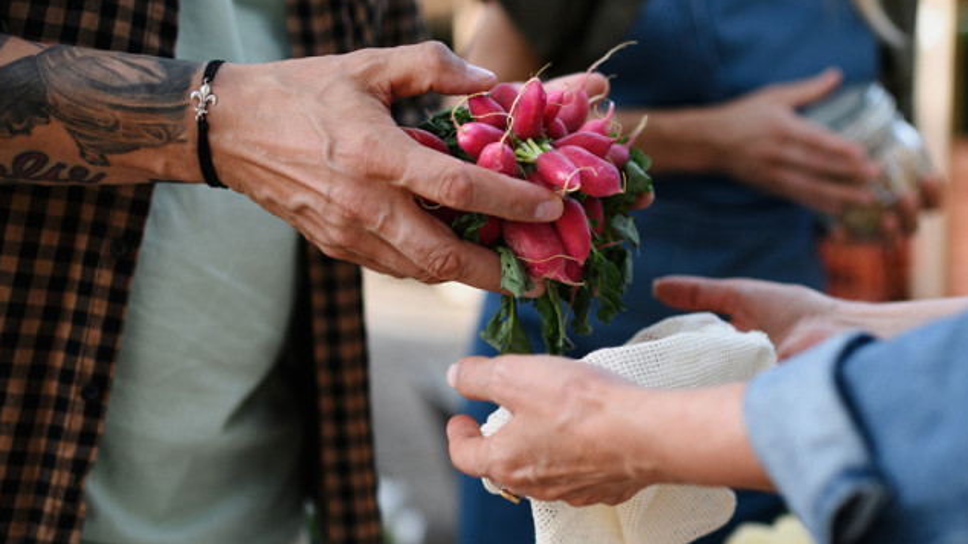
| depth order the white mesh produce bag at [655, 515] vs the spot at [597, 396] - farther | the white mesh produce bag at [655, 515] |
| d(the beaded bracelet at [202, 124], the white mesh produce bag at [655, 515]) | 302 mm |
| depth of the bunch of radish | 756 mm |
